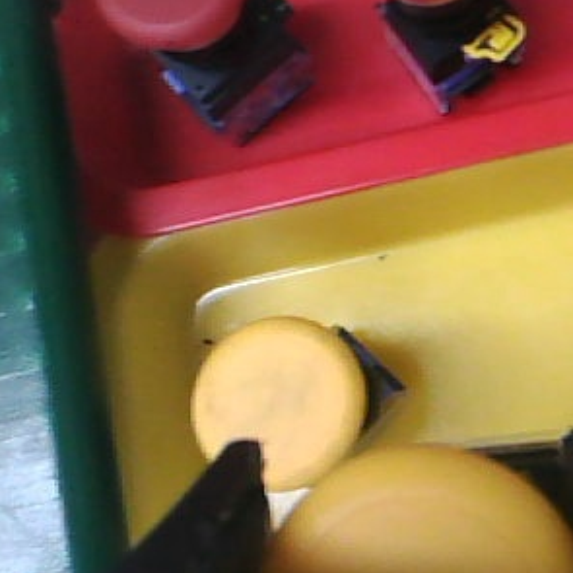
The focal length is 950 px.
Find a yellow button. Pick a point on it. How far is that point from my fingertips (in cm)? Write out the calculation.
Where the fingertips would meet: pixel (436, 511), depth ≈ 11.7 cm
Yellow button: pixel (282, 383), depth ≈ 20.9 cm
Forward = object depth - fingertip depth = 20.9 - 11.7 = 9.2 cm
Right of the fingertips ≈ -3.1 cm
Down from the fingertips ≈ -0.3 cm
Straight-line distance = sqrt(forward^2 + right^2 + down^2) = sqrt(9.2^2 + (-3.1)^2 + (-0.3)^2) = 9.7 cm
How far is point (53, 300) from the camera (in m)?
0.23
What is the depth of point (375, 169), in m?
0.26
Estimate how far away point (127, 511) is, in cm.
23.8
